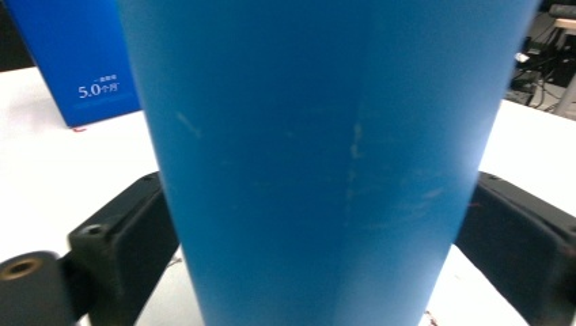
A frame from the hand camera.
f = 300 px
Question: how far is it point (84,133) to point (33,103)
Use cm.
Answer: 10.9

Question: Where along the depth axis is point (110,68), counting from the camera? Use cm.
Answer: 26.8

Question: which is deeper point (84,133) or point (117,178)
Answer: point (84,133)

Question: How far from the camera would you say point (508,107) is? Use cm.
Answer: 31.6

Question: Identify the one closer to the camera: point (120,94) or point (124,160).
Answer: point (124,160)

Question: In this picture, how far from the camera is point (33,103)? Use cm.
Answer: 31.6

